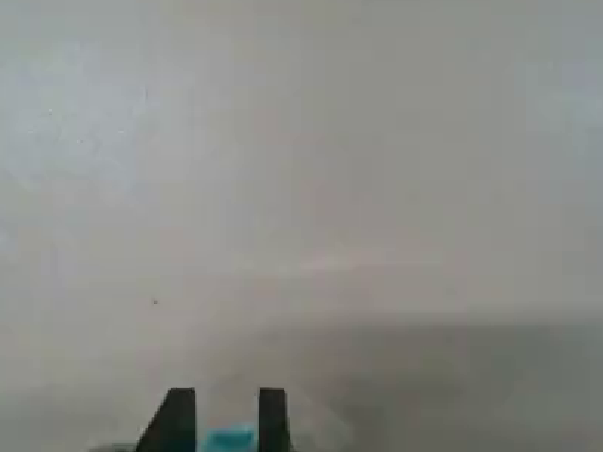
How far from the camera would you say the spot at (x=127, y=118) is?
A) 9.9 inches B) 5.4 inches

A

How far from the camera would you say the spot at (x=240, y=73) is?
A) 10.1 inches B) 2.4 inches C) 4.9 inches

A

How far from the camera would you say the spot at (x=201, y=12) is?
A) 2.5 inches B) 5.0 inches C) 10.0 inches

C

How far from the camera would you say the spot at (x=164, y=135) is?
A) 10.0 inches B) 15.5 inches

A

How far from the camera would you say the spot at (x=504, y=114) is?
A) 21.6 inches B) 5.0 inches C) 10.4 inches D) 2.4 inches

C

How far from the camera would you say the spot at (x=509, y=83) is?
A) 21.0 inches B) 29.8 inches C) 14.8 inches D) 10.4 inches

D

